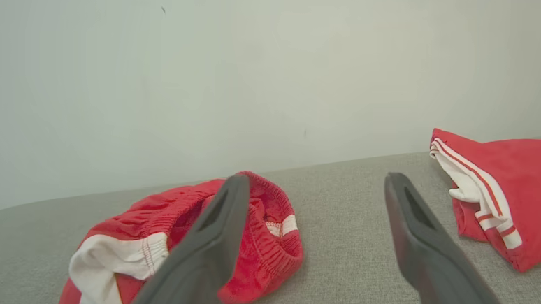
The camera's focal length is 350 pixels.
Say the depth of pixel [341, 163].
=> The depth is 45.1cm.
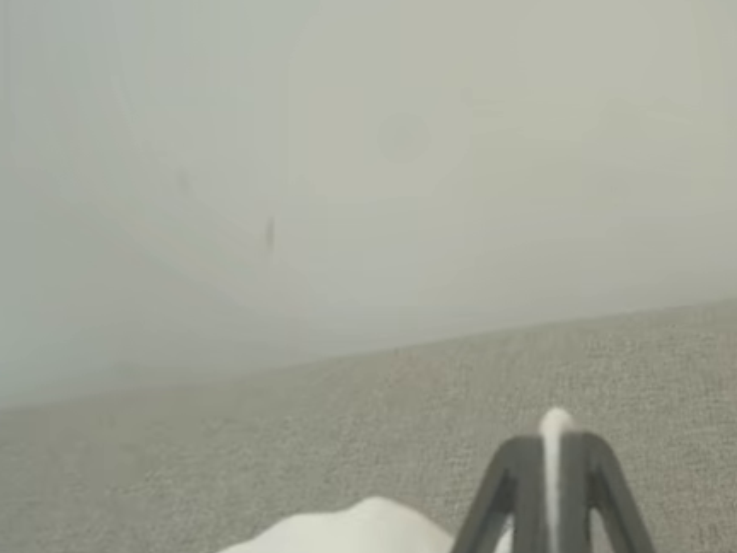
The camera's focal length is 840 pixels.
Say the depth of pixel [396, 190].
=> The depth is 44.0cm.
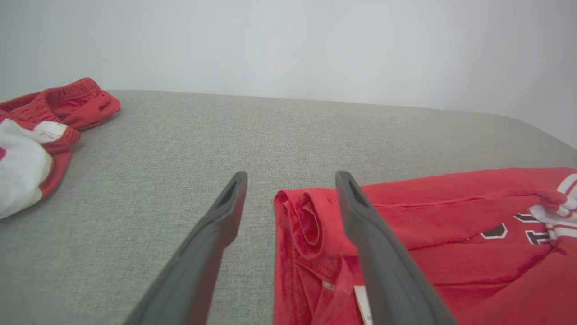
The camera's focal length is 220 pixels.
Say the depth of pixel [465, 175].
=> The depth is 24.0cm.
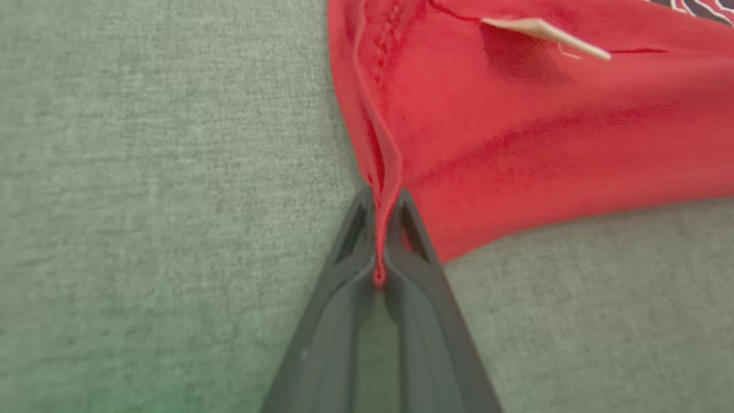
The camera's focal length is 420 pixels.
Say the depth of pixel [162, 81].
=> The depth is 11.0cm.
